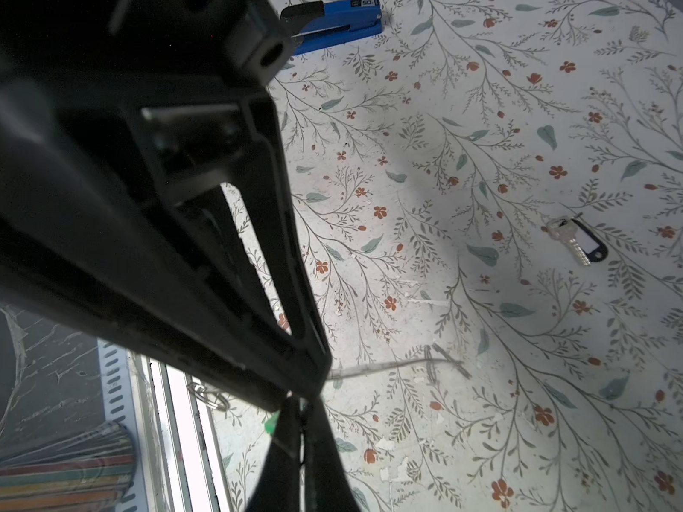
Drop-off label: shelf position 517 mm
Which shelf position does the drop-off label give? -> The label gives a shelf position of 517 mm.
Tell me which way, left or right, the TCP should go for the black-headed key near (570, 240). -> To grasp the black-headed key near (570, 240), the jaws have to slide right.
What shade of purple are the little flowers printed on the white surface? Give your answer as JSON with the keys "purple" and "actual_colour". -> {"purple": false, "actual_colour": "orange-red"}
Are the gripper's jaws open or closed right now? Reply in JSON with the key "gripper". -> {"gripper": "closed"}
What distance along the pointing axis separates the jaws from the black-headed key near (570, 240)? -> The approach depth from the fingertips to the black-headed key near (570, 240) is about 20.9 centimeters.
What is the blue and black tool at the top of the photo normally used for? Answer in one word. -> Stapling
